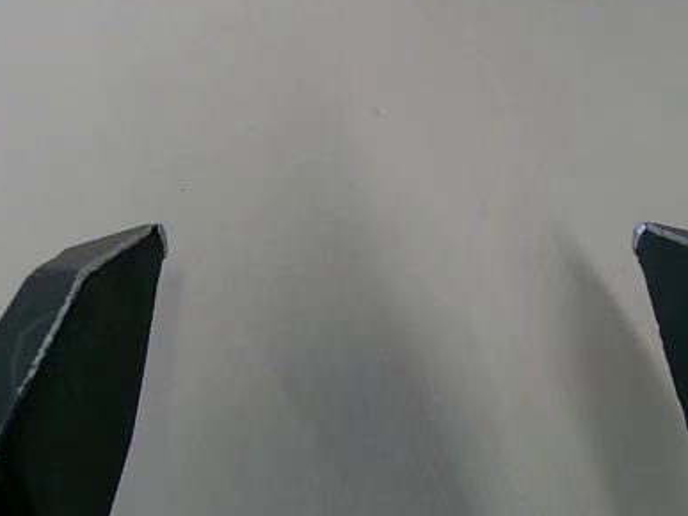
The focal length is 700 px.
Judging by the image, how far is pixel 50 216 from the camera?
150 millimetres

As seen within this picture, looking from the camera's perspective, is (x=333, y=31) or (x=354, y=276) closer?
(x=354, y=276)

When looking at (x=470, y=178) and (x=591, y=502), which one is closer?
(x=591, y=502)

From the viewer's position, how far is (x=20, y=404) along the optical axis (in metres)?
0.061

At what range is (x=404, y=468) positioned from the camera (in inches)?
4.55

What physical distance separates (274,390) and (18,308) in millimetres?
61

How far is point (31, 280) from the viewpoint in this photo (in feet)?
0.243

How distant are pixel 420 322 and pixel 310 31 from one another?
0.086m

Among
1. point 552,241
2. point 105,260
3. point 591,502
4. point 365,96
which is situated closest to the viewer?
point 105,260

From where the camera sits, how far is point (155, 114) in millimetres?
164

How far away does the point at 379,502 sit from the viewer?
0.372ft

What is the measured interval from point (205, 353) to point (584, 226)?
7.7 cm

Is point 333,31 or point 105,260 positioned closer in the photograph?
point 105,260

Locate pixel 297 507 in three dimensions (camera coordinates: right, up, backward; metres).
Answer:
(-0.007, -0.040, -0.114)

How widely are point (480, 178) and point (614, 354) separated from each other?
4.4cm

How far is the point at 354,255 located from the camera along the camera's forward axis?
0.138 metres

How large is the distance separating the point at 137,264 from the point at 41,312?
24mm

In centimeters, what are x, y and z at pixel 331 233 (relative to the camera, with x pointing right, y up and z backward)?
(-0.3, 0.5, -14.1)

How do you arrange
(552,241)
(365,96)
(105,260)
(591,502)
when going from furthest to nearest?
1. (365,96)
2. (552,241)
3. (591,502)
4. (105,260)

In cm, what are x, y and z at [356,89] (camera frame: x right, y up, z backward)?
(0.3, 4.0, -16.2)

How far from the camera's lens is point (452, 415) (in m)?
0.120

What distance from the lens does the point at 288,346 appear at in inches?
5.09

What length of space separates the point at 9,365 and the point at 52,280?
1.2 cm
